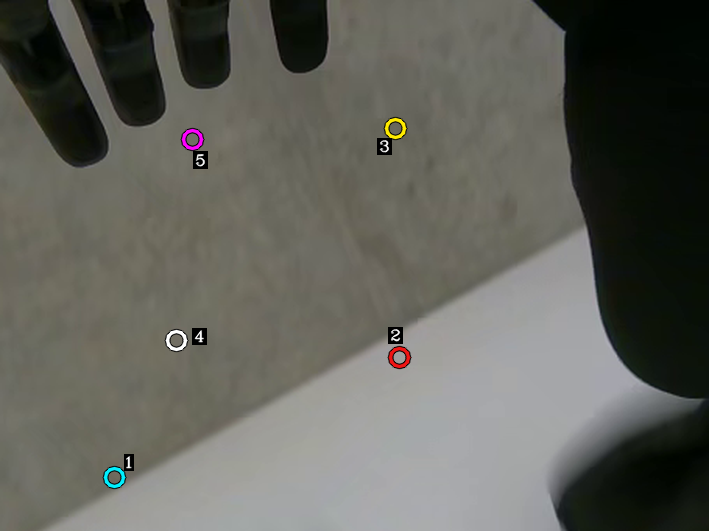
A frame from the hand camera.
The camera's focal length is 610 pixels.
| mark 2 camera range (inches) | 27.2 |
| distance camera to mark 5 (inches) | 26.0 |
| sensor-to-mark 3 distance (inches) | 29.2 |
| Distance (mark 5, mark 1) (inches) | 15.1 |
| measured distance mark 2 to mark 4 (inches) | 9.8 |
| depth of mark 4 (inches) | 26.3 |
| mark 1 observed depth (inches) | 25.7 |
